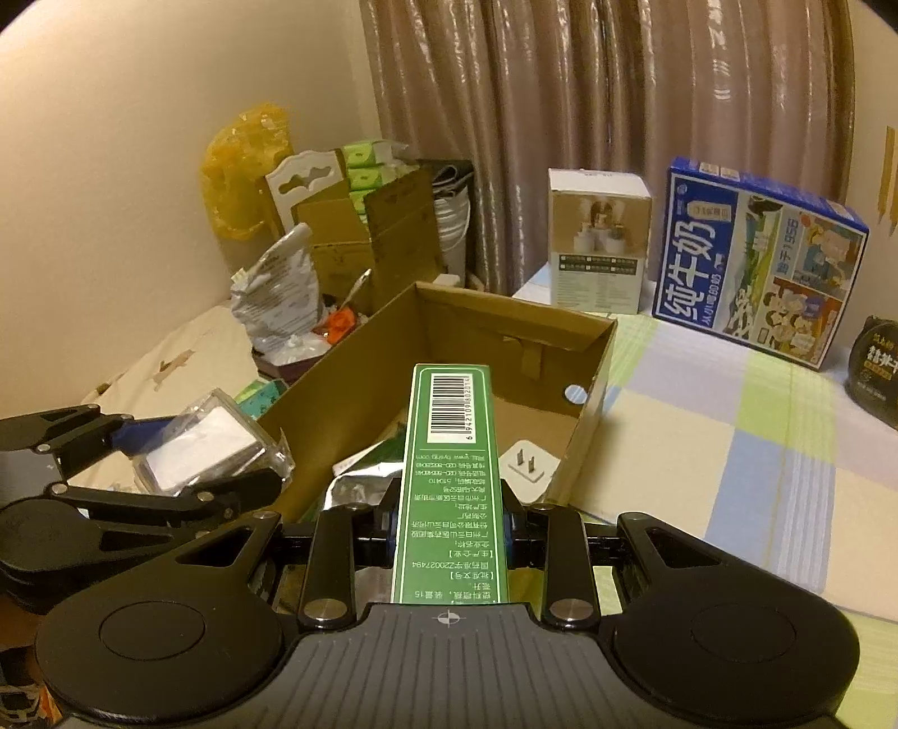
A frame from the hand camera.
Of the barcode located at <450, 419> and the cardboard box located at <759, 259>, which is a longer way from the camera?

The cardboard box.

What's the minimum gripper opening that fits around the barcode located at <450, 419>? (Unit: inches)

0.5 in.

